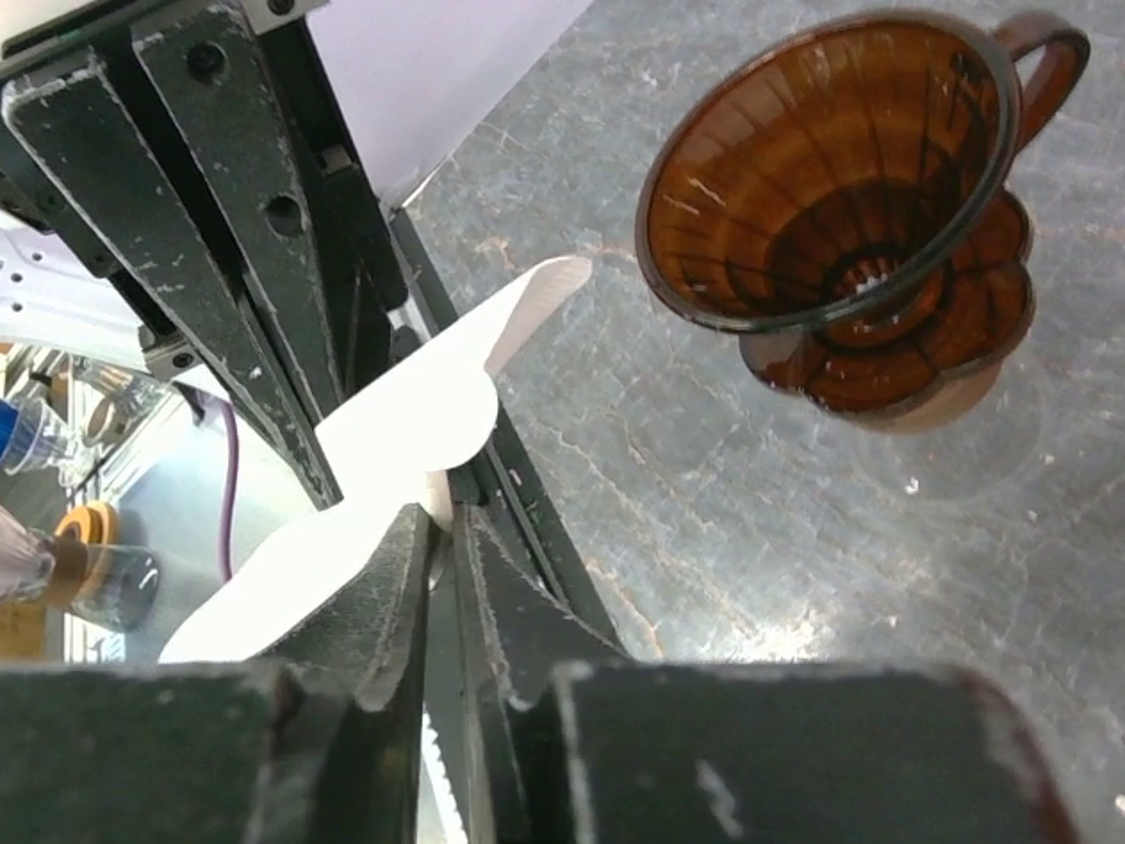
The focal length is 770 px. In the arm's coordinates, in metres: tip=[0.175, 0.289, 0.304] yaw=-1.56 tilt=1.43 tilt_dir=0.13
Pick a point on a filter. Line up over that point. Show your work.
Filter: pixel (414, 420)
Spot straight below the gripper: (851, 703)
Error right in the picture ≈ 0.003 m
Error up in the picture ≈ 0.016 m
Picture right, in the arm's axes = (cos(yaw), sin(yaw)) = (cos(-1.56), sin(-1.56)) = (0.011, -1.000)
Picture up, in the arm's axes = (-sin(yaw), cos(yaw)) = (1.000, 0.011)
Move = error right × picture right + error up × picture up = 0.003 × (0.011, -1.000) + 0.016 × (1.000, 0.011) = (0.016, -0.003) m
Target = tip + move = (0.175, 0.289) + (0.016, -0.003) = (0.191, 0.286) m
Length of the move = √(0.016² + (-0.003)²) = 0.016 m
Already lined up (within 0.02 m)? 0.016 < 0.02, so yes
